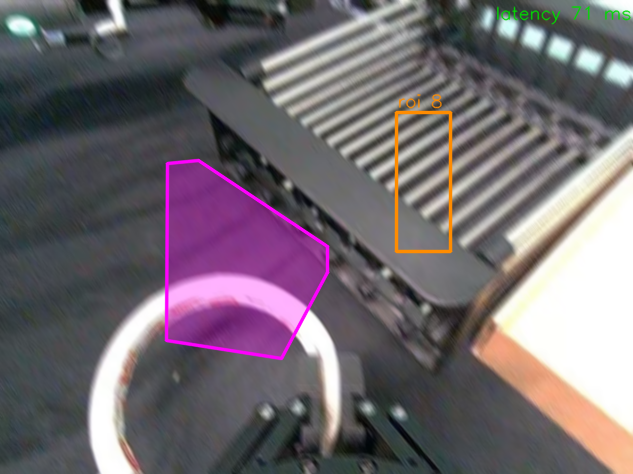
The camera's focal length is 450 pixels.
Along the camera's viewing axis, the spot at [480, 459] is 21.4 centimeters out.
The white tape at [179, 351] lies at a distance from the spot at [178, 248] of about 7.4 centimeters.
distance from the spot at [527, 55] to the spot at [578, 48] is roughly 5.5 centimeters
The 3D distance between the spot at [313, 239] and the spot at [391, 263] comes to 11.6 centimeters.
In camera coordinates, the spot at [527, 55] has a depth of 36.7 centimeters.
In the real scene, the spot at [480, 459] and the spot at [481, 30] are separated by 33.7 centimeters, point to point.
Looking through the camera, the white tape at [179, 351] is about 25.2 centimeters away.
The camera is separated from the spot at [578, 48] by 31.6 centimeters.
